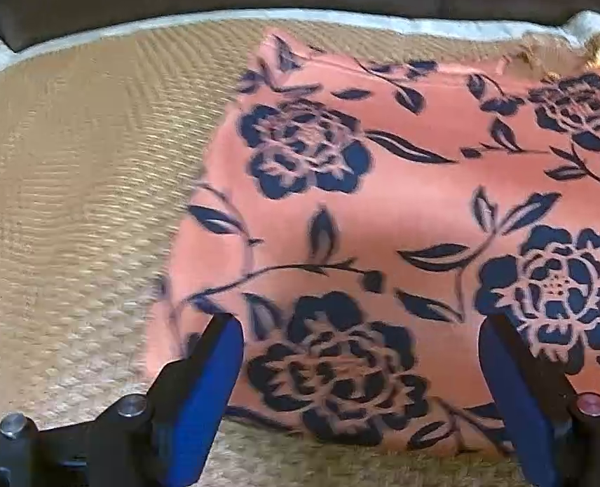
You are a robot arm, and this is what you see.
closer one? pixel (355, 436) / pixel (140, 169)
=> pixel (355, 436)
Where along the depth axis is pixel (570, 183), counting from the camera, in cm? Roughly is fine.
=> around 18 cm
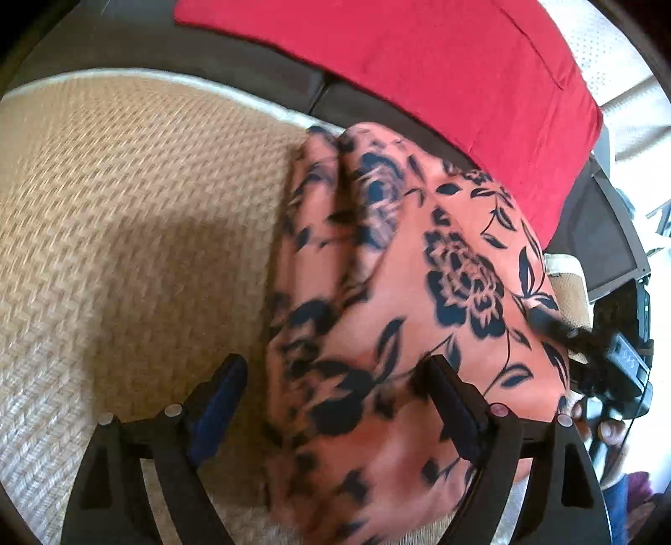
closer one? pixel (146, 152) / pixel (133, 339)
=> pixel (133, 339)
Where along the depth axis is pixel (157, 198), counting from the camera, in cm? Roughly is fine.
=> around 11 cm
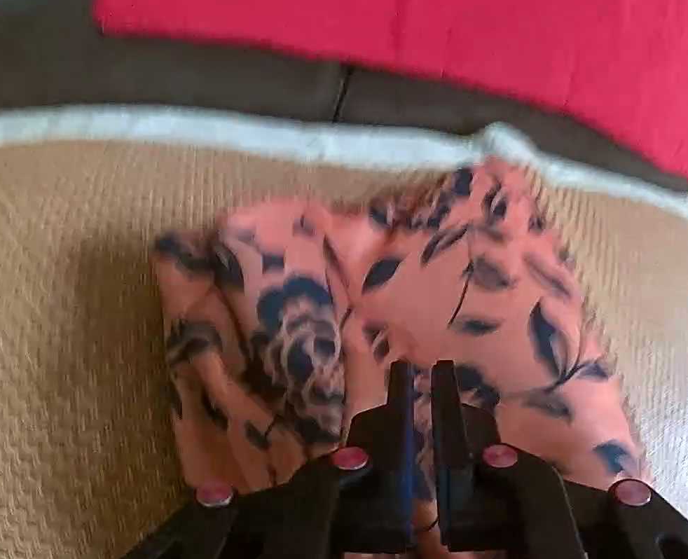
closer one? pixel (96, 543) / pixel (497, 529)
=> pixel (497, 529)
Where along the depth axis is pixel (456, 490), counting from the camera, in cm? Roughly is fine.
=> around 7 cm
